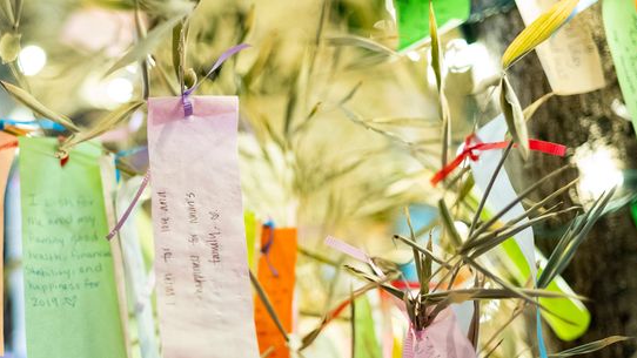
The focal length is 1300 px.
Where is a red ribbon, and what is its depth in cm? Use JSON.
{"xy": [482, 146], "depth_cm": 85.6}
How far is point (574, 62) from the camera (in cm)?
94.7
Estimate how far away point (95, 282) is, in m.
0.82
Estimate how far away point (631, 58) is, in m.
0.93
